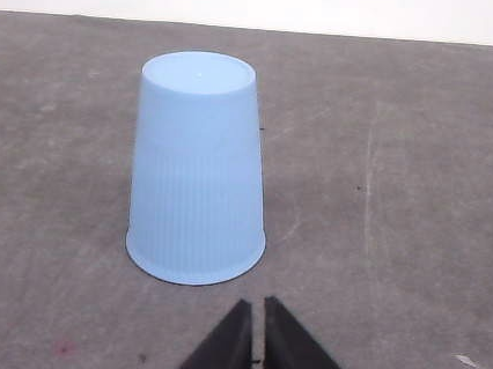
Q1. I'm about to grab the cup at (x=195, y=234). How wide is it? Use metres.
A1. 0.067 metres

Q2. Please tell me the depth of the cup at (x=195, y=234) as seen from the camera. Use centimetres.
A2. Around 27.2 centimetres.

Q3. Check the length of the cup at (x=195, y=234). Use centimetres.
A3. It comes to about 12.6 centimetres.

